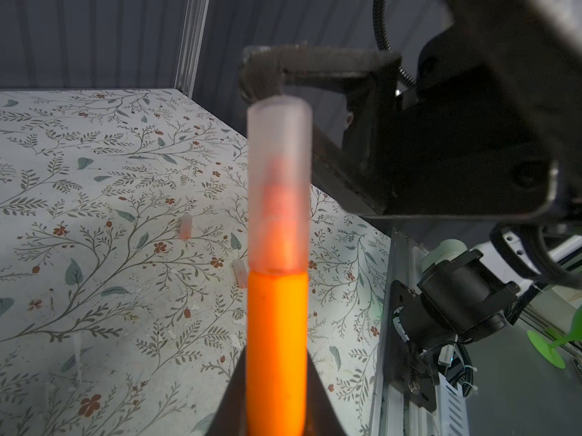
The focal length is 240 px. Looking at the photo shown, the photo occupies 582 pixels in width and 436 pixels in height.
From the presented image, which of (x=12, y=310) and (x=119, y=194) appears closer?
(x=12, y=310)

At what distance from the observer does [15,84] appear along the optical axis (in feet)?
1.352

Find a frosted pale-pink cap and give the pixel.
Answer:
[278, 181]

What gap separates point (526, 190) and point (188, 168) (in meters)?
0.467

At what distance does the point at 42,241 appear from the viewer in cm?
24.6

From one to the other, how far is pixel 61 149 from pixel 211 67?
0.483m

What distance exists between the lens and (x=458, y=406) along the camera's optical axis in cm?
35.1

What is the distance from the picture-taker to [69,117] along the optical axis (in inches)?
15.72

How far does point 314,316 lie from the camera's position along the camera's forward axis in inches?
13.60

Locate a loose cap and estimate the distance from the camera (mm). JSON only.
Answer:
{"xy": [184, 227], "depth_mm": 343}

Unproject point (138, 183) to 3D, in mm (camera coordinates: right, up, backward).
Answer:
(-239, 51, -366)

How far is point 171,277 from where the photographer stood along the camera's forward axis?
0.286 m

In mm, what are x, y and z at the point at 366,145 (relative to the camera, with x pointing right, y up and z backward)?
(32, 29, -108)

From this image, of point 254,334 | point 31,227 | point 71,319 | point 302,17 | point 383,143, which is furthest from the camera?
point 302,17

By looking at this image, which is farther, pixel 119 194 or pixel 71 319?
pixel 119 194

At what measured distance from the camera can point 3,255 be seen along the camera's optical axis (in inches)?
8.64

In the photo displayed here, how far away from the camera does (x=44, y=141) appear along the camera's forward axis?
13.29 inches

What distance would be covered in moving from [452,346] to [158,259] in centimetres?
46.6

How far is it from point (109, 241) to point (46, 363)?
128 millimetres
